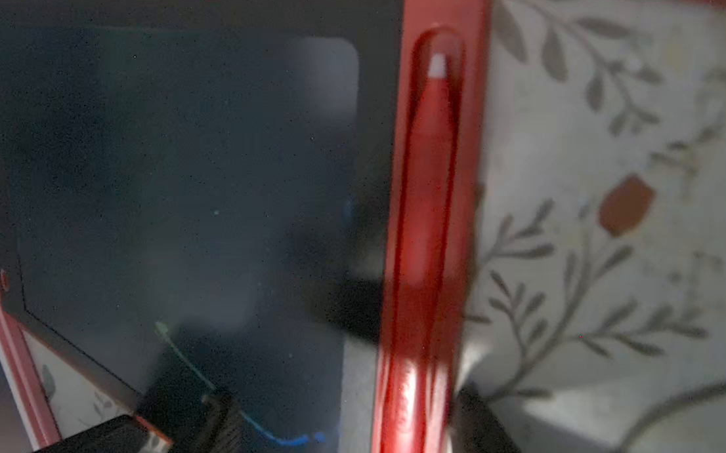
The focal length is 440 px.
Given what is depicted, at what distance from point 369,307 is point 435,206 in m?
0.028

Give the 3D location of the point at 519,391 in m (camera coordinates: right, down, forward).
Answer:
(0.030, 0.029, 0.093)

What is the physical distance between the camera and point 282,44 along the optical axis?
0.093m

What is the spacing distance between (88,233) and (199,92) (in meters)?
0.084

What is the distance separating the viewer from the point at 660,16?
2.50 inches

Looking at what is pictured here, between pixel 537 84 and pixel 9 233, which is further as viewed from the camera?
pixel 9 233

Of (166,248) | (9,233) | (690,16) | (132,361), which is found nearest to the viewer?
(690,16)

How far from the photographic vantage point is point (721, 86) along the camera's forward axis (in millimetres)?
63

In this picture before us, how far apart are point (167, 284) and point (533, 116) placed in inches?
4.64

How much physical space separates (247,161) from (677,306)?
0.090m

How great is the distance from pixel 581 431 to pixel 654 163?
0.048m

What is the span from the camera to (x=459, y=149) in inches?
3.18

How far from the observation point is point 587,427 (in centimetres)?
8.8

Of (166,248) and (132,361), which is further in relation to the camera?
(132,361)

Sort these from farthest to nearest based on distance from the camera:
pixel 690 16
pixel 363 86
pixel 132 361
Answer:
pixel 132 361
pixel 363 86
pixel 690 16

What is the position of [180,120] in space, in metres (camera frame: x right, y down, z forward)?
(-0.050, -0.027, 0.117)

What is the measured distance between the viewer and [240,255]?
0.119 m

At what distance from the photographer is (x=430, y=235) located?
3.44 inches

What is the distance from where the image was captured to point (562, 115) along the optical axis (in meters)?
0.074

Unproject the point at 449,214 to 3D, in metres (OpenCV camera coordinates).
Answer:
(0.016, -0.003, 0.086)

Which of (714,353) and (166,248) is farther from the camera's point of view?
(166,248)

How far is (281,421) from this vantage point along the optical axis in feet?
0.419

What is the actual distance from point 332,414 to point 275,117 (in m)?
0.069
